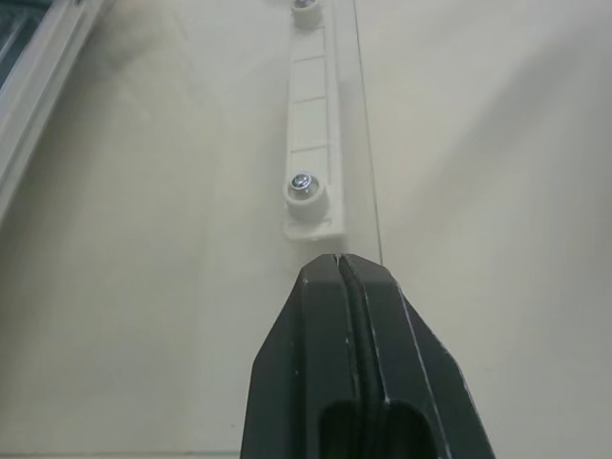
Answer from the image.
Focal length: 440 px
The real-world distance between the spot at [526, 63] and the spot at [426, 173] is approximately 3.5 inches.
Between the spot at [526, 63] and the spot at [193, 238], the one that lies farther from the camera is the spot at [526, 63].
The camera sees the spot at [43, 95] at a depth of 7.8 inches.
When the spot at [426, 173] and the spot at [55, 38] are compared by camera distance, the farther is the spot at [55, 38].
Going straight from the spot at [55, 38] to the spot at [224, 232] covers 5.3 inches.
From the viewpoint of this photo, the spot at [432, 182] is 6.8 inches away.
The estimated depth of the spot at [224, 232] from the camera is 7.0 inches.
